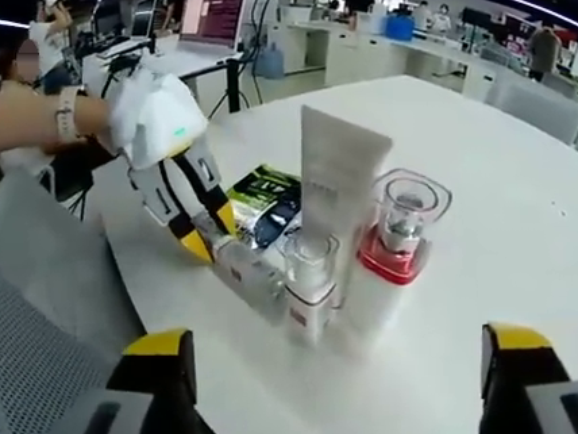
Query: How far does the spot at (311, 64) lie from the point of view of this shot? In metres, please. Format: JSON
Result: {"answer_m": 3.500}
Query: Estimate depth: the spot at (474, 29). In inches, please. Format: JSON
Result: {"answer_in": 127.9}
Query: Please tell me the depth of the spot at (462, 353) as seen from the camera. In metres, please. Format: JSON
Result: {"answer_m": 0.212}
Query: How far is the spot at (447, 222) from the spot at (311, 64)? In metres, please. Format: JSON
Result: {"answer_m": 3.784}
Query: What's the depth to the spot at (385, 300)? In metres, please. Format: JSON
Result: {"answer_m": 0.157}
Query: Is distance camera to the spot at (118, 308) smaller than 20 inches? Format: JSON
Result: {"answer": true}
